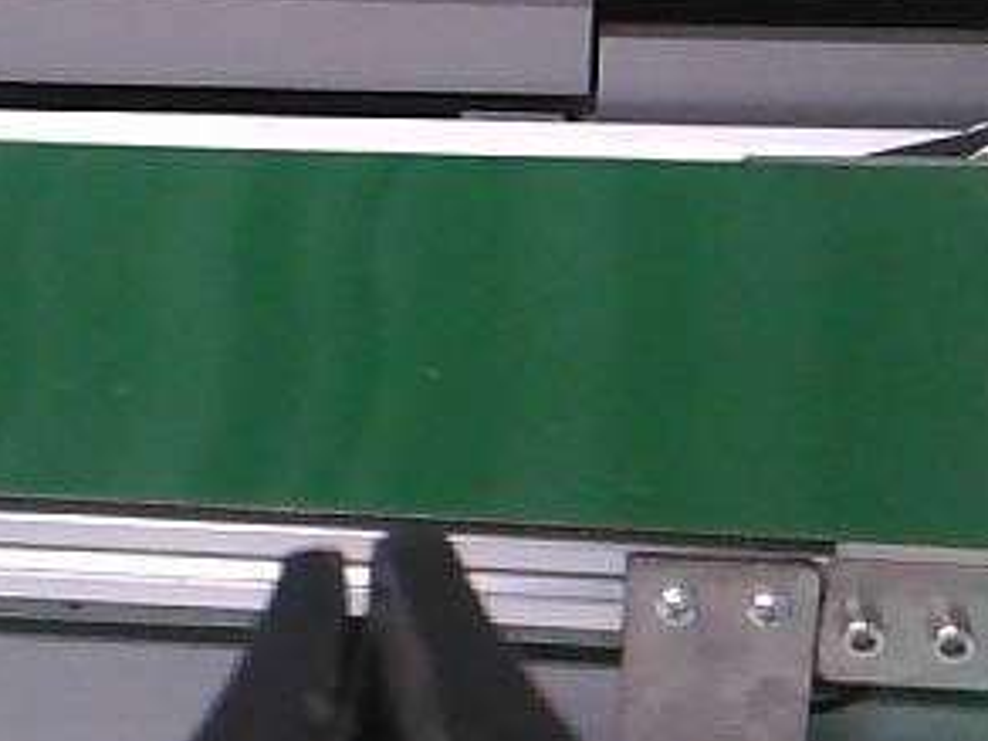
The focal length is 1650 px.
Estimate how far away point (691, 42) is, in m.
0.581
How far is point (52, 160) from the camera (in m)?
0.423
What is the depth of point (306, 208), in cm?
39.7
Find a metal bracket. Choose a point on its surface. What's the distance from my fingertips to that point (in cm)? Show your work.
Where the fingertips would meet: at (385, 668), depth ≈ 11.7 cm
Metal bracket: at (719, 627), depth ≈ 28.7 cm
Forward = object depth − fingertip depth = 28.7 − 11.7 = 17.0 cm
Right of the fingertips ≈ 5.9 cm
Down from the fingertips ≈ 3.9 cm
Total distance = √(forward² + right² + down²) = √(17.0² + 5.9² + 3.9²) = 18.4 cm
